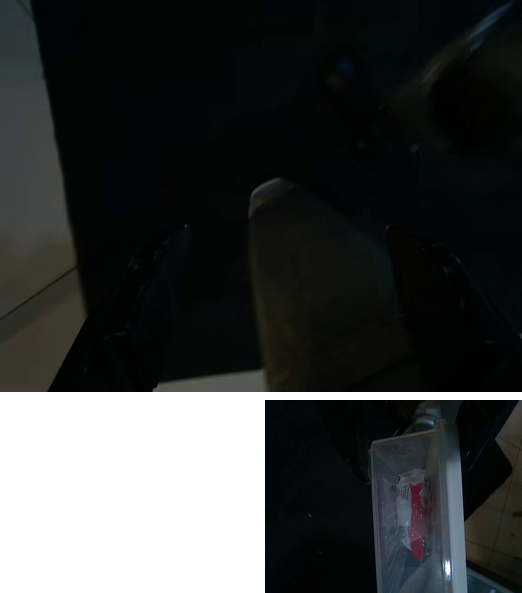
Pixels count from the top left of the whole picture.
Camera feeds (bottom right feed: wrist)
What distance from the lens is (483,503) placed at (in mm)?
894

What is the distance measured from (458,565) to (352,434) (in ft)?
0.273

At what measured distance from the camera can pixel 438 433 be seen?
3.14 inches

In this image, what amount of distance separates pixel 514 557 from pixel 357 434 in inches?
46.92

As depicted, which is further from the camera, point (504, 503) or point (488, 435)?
point (504, 503)

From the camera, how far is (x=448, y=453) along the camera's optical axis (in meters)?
0.078

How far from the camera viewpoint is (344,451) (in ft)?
0.253

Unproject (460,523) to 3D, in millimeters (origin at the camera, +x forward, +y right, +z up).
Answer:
(83, 34, -12)

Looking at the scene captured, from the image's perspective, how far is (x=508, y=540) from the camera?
94.0 cm

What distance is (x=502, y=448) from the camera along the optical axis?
89.1 cm

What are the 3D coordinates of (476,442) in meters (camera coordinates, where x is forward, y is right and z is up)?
(0.070, 0.037, 0.026)

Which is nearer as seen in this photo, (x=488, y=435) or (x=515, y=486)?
(x=488, y=435)

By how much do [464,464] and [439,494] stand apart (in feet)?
0.065

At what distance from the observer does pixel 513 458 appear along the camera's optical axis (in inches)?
36.00

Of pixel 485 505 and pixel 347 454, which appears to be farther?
pixel 485 505

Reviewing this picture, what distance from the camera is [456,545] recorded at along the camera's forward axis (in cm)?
8.2

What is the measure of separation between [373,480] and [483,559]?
100.8 centimetres
